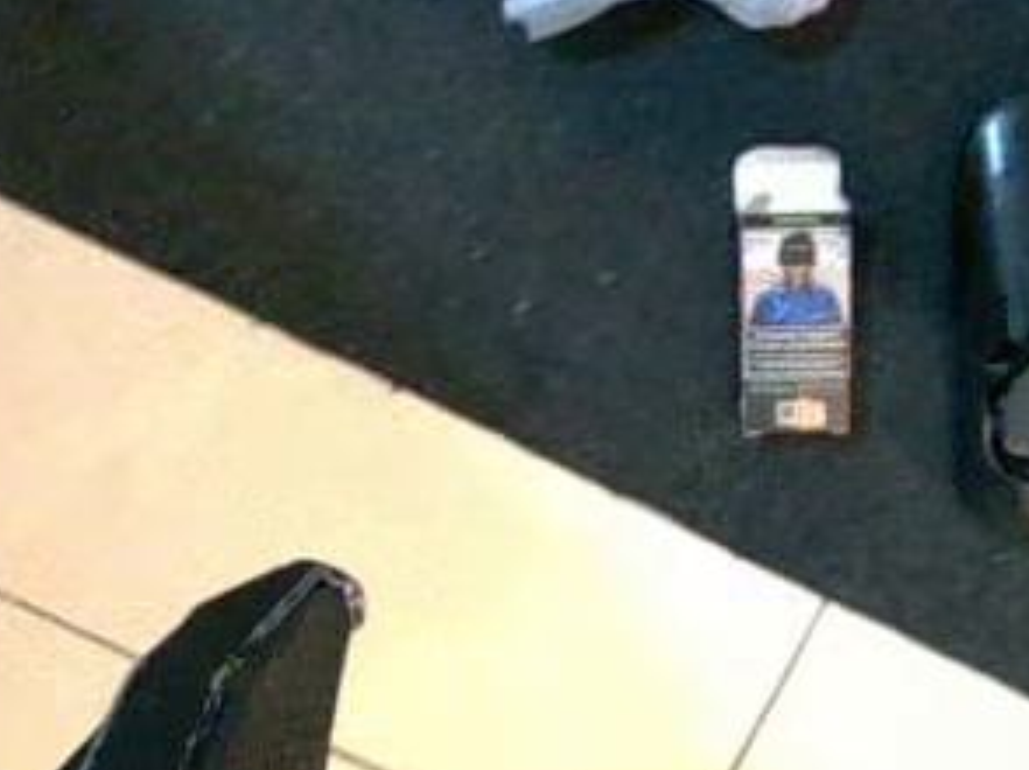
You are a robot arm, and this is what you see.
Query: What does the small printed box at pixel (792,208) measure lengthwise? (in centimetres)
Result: Looks like 12.2 cm.
